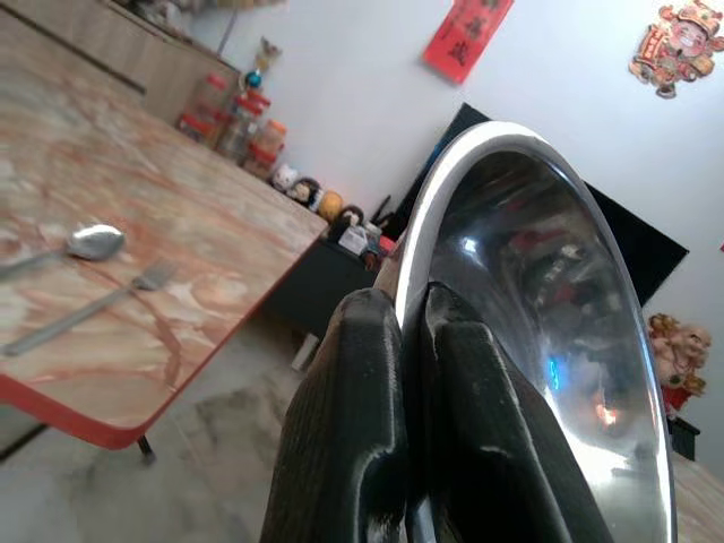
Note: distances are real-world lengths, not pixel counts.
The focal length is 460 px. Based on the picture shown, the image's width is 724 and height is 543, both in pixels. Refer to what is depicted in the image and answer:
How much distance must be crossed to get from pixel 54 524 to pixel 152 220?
72.1 cm

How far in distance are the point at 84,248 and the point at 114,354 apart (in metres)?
0.13

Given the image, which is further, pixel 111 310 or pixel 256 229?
pixel 256 229

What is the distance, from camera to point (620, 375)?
0.668 ft

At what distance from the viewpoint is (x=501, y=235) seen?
18.3 cm

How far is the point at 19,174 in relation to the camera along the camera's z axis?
459 mm

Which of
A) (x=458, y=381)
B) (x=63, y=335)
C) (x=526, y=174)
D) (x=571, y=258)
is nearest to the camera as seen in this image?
(x=458, y=381)

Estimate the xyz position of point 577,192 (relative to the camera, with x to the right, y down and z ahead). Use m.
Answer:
(0.083, -0.031, 0.180)

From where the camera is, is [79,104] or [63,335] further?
[79,104]

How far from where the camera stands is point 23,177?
1.509 ft

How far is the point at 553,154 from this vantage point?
0.17 m

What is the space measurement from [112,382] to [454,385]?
11.39 inches

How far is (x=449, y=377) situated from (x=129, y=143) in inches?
32.47

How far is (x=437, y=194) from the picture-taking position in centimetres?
10.3

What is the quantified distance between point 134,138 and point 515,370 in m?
0.88

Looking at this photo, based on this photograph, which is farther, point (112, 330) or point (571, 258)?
point (112, 330)

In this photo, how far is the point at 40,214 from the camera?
41.6cm

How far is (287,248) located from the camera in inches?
29.11

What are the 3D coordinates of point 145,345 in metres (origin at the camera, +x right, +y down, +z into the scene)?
(-0.162, 0.054, 0.340)

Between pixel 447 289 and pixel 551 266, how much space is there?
123 millimetres

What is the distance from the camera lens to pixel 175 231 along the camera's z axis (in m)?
0.55

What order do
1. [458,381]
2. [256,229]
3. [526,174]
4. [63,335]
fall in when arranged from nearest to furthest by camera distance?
1. [458,381]
2. [526,174]
3. [63,335]
4. [256,229]

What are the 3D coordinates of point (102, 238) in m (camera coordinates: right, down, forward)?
(-0.234, -0.031, 0.410)
